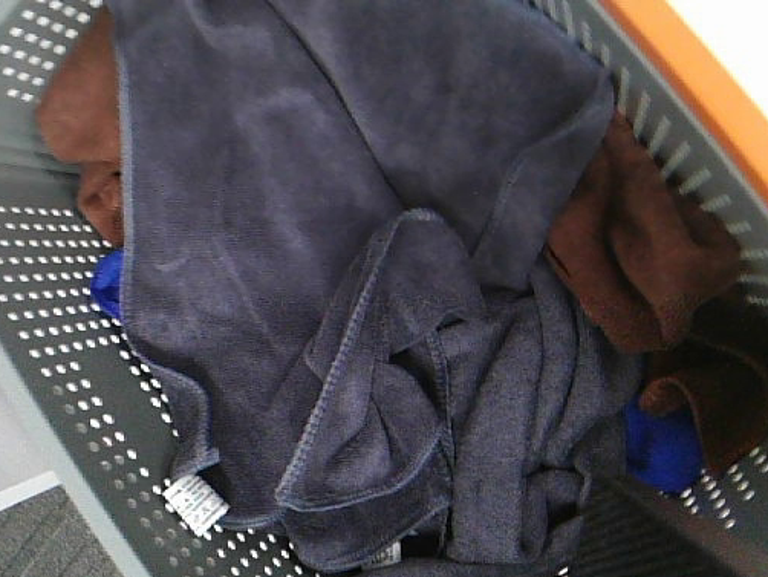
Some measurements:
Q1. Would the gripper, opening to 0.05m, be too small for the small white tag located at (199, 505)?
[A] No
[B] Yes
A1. A

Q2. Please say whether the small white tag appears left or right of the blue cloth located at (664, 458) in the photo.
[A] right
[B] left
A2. B

